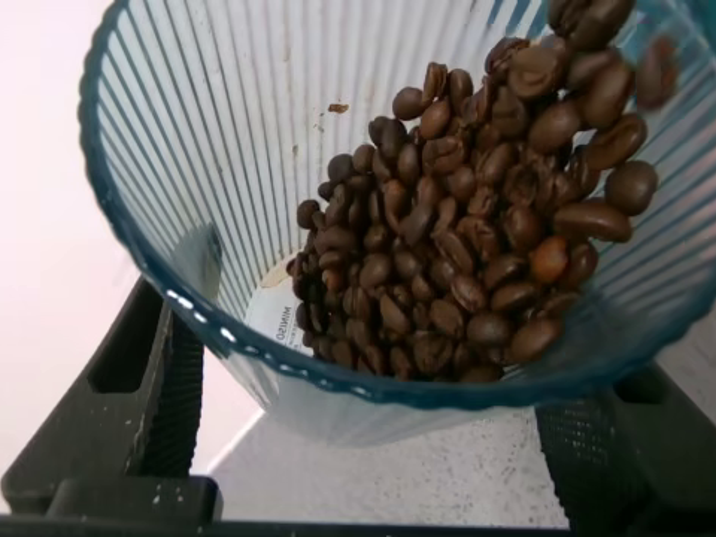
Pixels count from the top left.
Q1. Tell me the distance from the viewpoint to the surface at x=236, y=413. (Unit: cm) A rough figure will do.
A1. approximately 56 centimeters

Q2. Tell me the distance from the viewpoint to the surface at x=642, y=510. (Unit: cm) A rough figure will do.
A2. approximately 8 centimeters

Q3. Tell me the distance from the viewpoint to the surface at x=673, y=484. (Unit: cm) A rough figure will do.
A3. approximately 7 centimeters

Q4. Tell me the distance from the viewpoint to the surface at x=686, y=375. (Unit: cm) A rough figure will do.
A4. approximately 24 centimeters

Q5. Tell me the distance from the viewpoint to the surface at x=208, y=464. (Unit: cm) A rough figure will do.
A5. approximately 59 centimeters

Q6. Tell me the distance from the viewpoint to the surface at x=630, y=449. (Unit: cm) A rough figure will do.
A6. approximately 8 centimeters

